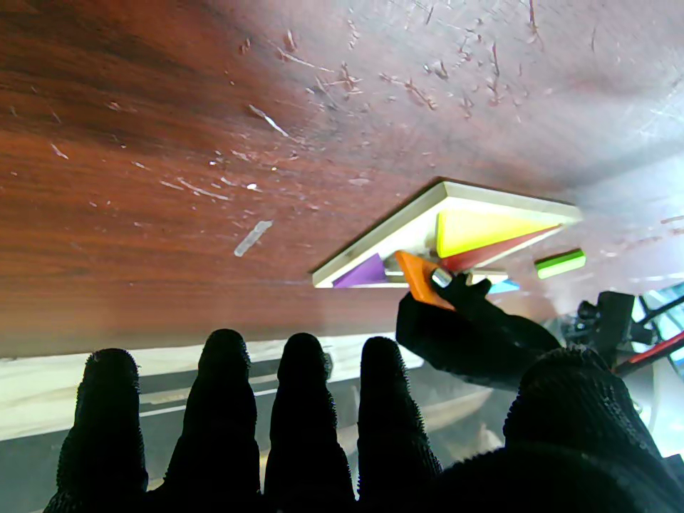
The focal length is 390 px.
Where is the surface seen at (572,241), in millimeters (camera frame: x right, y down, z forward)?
(234, -15, 429)

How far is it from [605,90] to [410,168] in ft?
0.308

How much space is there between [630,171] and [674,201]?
120 mm

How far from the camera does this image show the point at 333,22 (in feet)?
0.417

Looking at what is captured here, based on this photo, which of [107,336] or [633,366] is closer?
[633,366]

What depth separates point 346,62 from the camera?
0.473 ft

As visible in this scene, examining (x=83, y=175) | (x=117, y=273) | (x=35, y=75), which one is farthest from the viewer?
(x=117, y=273)

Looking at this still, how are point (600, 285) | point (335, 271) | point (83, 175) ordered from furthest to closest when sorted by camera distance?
point (600, 285) → point (335, 271) → point (83, 175)

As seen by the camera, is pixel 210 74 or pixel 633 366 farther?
pixel 633 366

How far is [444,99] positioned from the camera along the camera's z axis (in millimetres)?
176

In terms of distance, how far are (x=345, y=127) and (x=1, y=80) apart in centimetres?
12.8

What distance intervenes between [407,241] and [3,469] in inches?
19.95

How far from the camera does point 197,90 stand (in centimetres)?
13.8

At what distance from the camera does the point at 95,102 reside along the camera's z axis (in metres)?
0.132

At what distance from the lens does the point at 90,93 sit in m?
0.127

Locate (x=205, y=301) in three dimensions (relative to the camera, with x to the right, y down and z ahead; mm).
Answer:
(-137, 45, 377)

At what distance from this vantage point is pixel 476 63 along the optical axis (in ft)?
0.526

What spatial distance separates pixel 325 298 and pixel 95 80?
356 millimetres

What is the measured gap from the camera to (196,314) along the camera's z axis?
0.415 meters

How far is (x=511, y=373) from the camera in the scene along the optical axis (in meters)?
0.322

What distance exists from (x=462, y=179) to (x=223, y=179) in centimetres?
14.4

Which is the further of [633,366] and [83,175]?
[633,366]

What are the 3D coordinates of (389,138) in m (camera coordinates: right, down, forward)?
(0.022, -0.057, 0.194)
